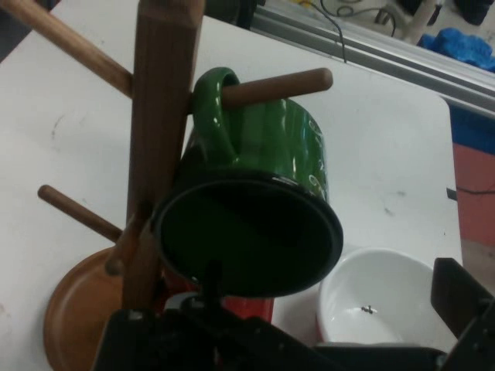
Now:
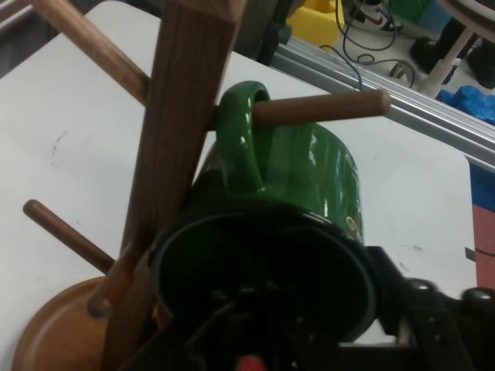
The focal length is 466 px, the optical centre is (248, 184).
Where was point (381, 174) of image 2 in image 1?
[364, 126]
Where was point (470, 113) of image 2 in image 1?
[451, 55]
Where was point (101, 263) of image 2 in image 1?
[111, 234]
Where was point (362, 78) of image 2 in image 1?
[342, 31]
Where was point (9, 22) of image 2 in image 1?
out of view
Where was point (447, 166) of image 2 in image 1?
[427, 112]
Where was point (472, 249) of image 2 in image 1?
[454, 189]
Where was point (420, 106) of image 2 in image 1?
[401, 54]
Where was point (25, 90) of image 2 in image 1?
[17, 79]
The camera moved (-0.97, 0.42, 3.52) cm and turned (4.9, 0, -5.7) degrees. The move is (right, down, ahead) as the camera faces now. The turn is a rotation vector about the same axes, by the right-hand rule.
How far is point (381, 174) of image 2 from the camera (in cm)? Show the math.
In image 1: (364, 126)
Lens distortion: small
With the camera's turn undone = (364, 126) rotated by (-4.9, 0, 5.7) degrees = (367, 178)
Parallax in x = 367 - 381 = -14 px
Pixels from centre = 367 - 248 = 119 px
Depth = (focal length * move right - pixels from centre * move ahead) / parallax = (466 * (-0.97) - 119 * 3.52) / (-14) = (-452.02 - 418.88) / (-14) = -870.9 / (-14) = 62.2 cm
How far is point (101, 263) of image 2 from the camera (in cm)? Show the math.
In image 1: (111, 234)
Lens distortion: small
With the camera's turn undone = (111, 234) rotated by (-4.9, 0, 5.7) degrees = (103, 261)
Parallax in x = 103 - 101 = 2 px, too small to triangulate
Depth by eye ≈ 25.8 cm
